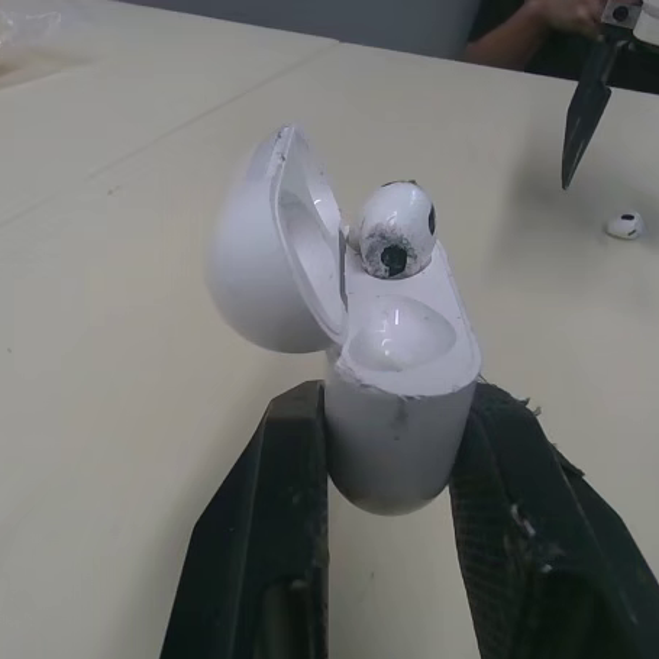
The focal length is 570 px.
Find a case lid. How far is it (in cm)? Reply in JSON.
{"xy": [275, 268], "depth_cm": 6.7}
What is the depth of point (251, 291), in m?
0.069
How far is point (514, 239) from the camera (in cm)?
30.4
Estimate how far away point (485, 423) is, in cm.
7.3
